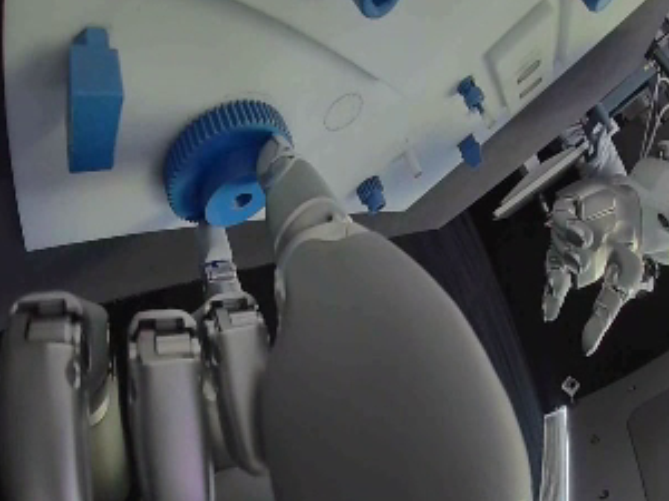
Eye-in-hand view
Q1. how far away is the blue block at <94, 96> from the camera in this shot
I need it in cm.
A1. 5

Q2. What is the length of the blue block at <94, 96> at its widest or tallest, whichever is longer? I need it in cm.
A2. 3

